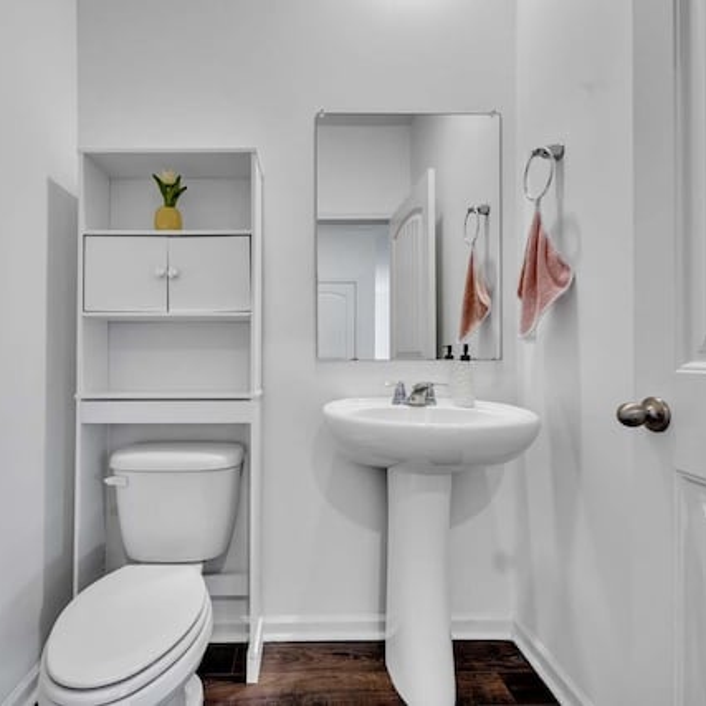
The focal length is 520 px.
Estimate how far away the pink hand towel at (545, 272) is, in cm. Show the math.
Endpoints: (542, 216), (520, 332)
True span ~ 34.5 cm
Apparent span = sqrt((542 - 520)**2 + (332 - 216)**2) = 118 px
Depth = focal length * true span / apparent span = 520 * 34.5 / 118 = 152.0 cm
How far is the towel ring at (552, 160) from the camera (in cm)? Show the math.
Endpoints: (555, 144), (531, 202)
True span ~ 18.7 cm
Apparent span = sqrt((555 - 531)**2 + (202 - 144)**2) = 63 px
Depth = focal length * true span / apparent span = 520 * 18.7 / 63 = 154.3 cm
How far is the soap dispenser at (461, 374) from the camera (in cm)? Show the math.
Endpoints: (463, 343), (467, 407)
True span ~ 20.4 cm
Apparent span = sqrt((467 - 463)**2 + (407 - 343)**2) = 64 px
Depth = focal length * true span / apparent span = 520 * 20.4 / 64 = 165.8 cm
